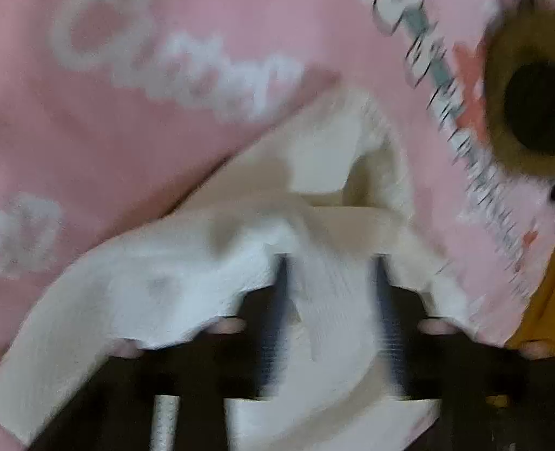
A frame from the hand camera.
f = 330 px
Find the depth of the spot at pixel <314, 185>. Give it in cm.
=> approx. 20.1 centimetres
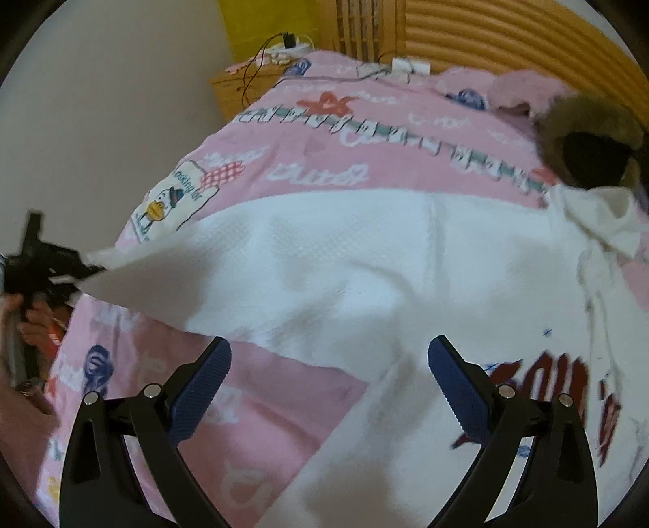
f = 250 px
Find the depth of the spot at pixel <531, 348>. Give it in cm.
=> approx. 19.7 centimetres
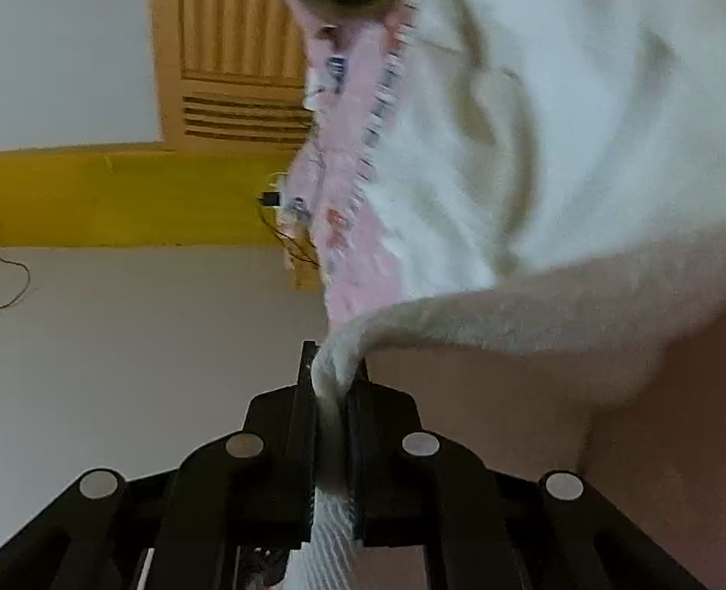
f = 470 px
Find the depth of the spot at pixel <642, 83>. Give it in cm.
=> approx. 22.8 centimetres
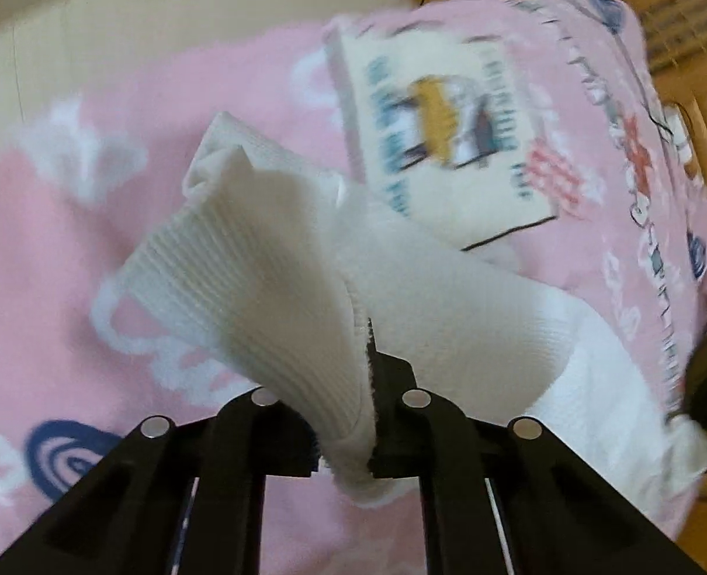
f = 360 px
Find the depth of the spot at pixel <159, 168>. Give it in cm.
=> approx. 16.8 centimetres
